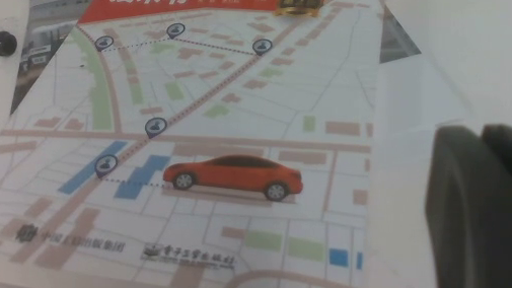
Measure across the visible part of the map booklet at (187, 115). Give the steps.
True span ~ 18.3 cm
Edge pixels: (21, 103), (373, 129)
Span in the image = sqrt((373 - 21)**2 + (129 - 103)**2) = 353 px
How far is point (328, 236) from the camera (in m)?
0.246
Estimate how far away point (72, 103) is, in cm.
32.1
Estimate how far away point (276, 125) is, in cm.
29.2
